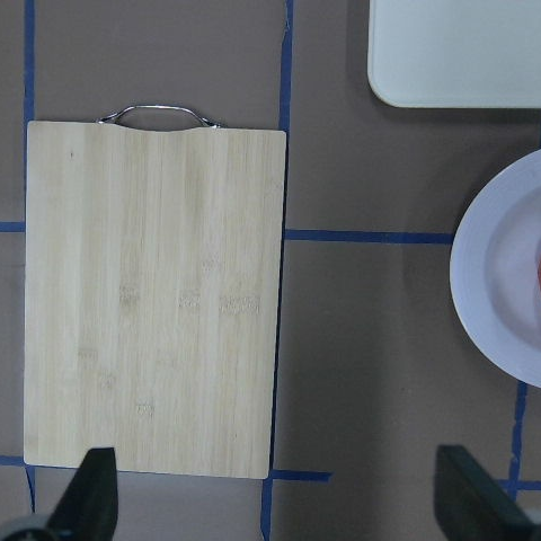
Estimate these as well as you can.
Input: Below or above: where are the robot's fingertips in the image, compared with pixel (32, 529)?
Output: above
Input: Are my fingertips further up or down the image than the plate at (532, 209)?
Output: down
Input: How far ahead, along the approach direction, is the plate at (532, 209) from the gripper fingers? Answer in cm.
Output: roughly 31.6 centimetres
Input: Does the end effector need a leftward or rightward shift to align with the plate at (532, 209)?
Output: right
